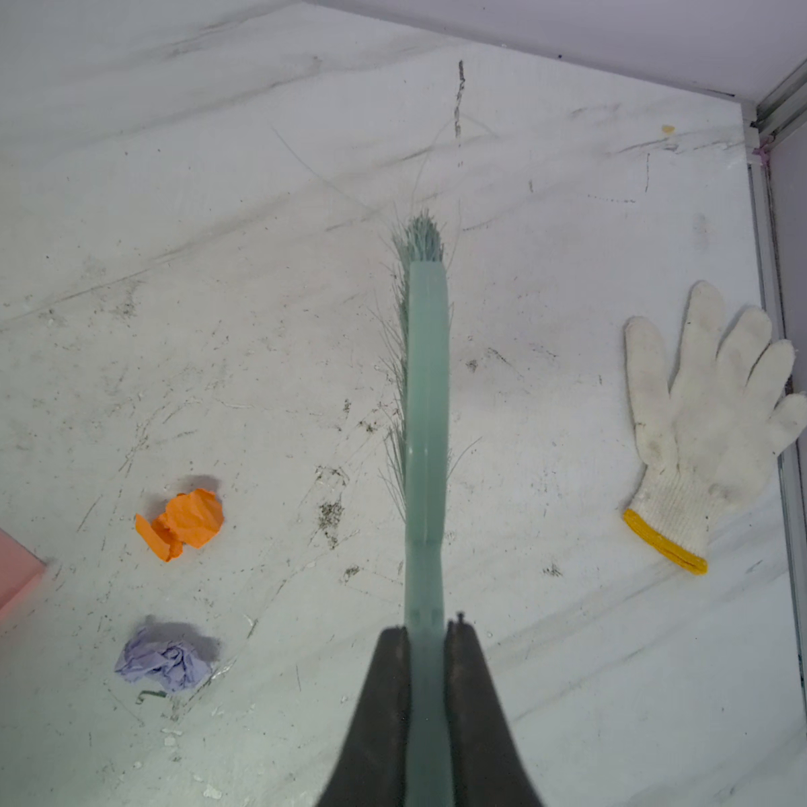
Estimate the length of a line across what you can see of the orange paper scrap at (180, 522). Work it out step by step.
Physical size ≈ 2.8 cm
Edge pixels: (170, 500), (191, 545)
Apparent size = sqrt((191 - 170)^2 + (545 - 500)^2) = 50 px
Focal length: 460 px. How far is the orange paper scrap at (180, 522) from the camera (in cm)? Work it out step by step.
Distance = focal length * physical size / apparent size = 460 * 2.8 / 50 = 25.8 cm
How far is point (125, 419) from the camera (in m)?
0.29
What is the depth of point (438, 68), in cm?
38.1
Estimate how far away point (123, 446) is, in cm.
28.3
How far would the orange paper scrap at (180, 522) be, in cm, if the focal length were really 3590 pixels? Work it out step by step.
Distance = focal length * physical size / apparent size = 3590 * 2.8 / 50 = 201.0 cm
